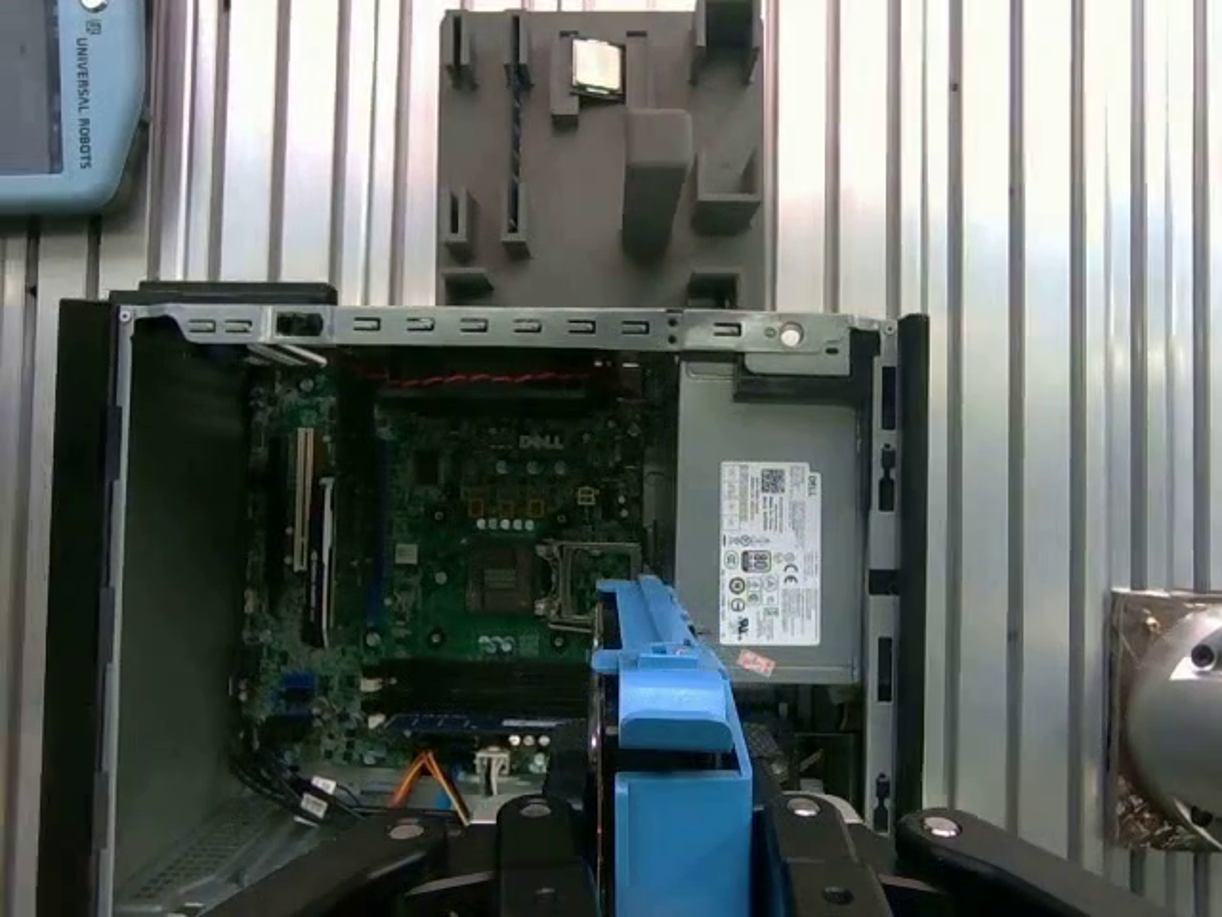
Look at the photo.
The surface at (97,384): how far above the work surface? It's 176 millimeters up.
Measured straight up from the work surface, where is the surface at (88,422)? Its height is 176 millimeters.
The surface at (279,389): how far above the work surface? Its height is 19 millimeters.
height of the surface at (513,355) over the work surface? Its height is 163 millimeters.
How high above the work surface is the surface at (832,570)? Its height is 161 millimeters.
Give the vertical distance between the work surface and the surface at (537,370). Its height is 162 millimeters.
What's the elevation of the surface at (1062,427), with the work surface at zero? Its height is 0 millimeters.
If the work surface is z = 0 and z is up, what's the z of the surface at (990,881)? It's 382 millimeters up.
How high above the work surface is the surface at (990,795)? Its height is 0 millimeters.
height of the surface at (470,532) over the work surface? It's 20 millimeters up.
